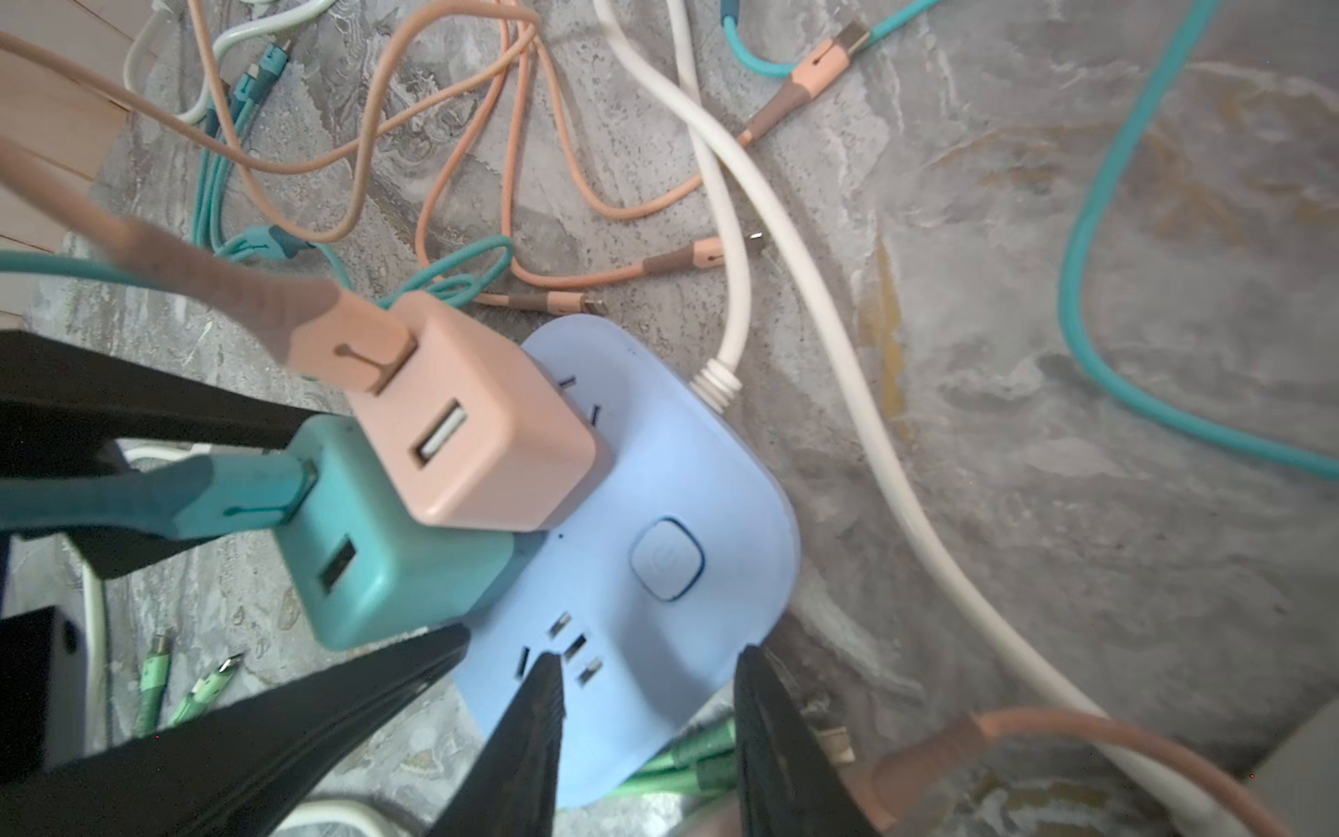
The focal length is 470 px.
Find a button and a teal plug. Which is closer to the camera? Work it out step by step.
Button: at (667, 556), depth ≈ 10.8 cm
Teal plug: at (388, 573), depth ≈ 8.5 cm
Comparison: 8.5 < 10.8
Answer: teal plug
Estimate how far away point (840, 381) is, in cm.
12.8
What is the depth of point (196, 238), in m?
0.270
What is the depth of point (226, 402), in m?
0.111
